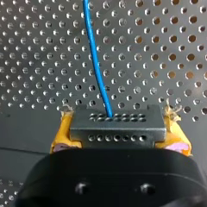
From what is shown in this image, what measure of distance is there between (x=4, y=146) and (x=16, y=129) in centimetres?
3.7

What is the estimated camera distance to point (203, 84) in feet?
0.93

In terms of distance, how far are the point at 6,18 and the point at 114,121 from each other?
306 millimetres

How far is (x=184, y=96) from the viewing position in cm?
29.4

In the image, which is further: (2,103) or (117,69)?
(2,103)

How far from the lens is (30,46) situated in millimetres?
356

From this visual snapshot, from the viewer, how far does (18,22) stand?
35.6cm

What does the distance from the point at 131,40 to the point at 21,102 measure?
0.18 metres

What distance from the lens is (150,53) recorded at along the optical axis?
29.9 cm

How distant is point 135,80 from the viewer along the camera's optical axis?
312mm

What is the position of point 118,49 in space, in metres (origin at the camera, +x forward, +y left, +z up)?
(0.313, -0.018, 0.065)

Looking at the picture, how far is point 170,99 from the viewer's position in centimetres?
30.1

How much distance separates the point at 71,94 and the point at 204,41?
178 mm

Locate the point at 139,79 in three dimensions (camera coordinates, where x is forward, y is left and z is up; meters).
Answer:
(0.310, -0.043, 0.029)

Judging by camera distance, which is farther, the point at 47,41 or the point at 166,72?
the point at 47,41

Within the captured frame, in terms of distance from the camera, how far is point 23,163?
0.40 m

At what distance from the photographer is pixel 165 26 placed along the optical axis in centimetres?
28.8

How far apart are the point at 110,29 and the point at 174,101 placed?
11.4 cm

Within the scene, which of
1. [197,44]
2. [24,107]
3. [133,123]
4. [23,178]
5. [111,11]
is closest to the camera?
[133,123]

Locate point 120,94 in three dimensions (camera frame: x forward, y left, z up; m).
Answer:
(0.322, -0.021, 0.011)

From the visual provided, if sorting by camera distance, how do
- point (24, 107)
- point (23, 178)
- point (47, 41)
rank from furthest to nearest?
point (23, 178) → point (24, 107) → point (47, 41)

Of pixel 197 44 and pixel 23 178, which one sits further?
pixel 23 178

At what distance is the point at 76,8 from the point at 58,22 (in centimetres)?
2.9
